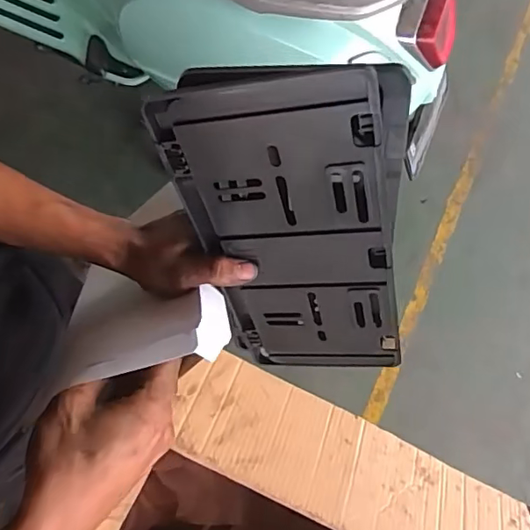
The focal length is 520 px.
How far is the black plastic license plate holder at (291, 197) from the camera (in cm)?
38.7
